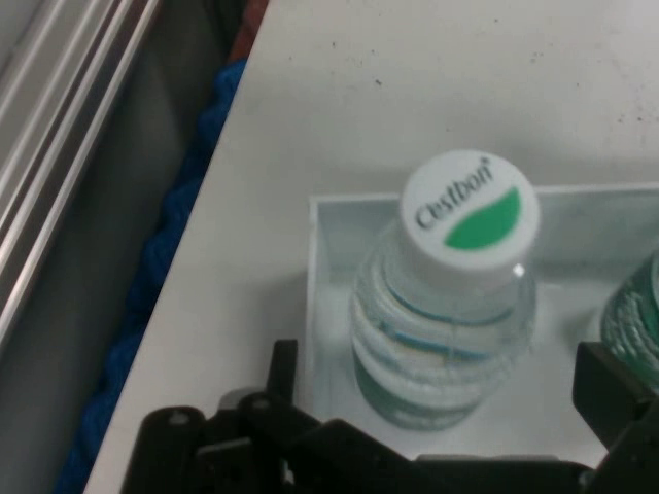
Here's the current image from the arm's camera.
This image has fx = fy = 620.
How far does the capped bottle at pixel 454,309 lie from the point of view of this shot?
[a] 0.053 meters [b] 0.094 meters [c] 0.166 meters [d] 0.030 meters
c
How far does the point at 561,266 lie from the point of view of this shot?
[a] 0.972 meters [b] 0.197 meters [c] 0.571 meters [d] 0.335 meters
d
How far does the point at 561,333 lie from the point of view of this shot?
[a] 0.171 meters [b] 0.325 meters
b
